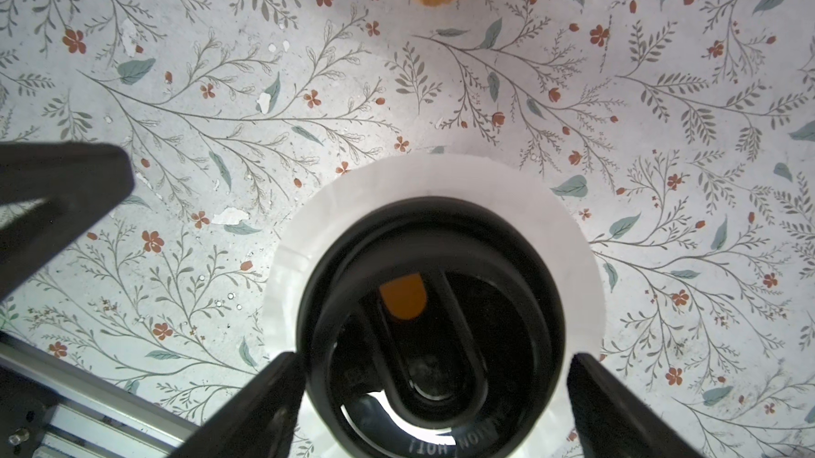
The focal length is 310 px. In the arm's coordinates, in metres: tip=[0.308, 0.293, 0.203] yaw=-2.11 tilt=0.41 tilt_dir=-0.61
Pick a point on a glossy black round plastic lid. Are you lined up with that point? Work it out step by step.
Glossy black round plastic lid: at (455, 413)
Where the gripper would land: (436, 359)
Gap right in the image ~ 0.007 m
Gap up in the image ~ -0.016 m
Image right, in the arm's axes = (cos(yaw), sin(yaw)) = (cos(-2.11), sin(-2.11)) = (-0.513, -0.858)
Image up, in the arm's axes = (-sin(yaw), cos(yaw)) = (0.858, -0.513)
Move = gap right * image right + gap up * image up = 0.007 * (-0.513, -0.858) + (-0.016) * (0.858, -0.513) = (-0.017, 0.002) m
Goal = tip + move = (0.308, 0.293) + (-0.017, 0.002) = (0.291, 0.295) m
Length of the move = sqrt((-0.017)**2 + 0.002**2) = 0.017 m
Lined up (within 0.02 m)? 0.017 < 0.02, so yes
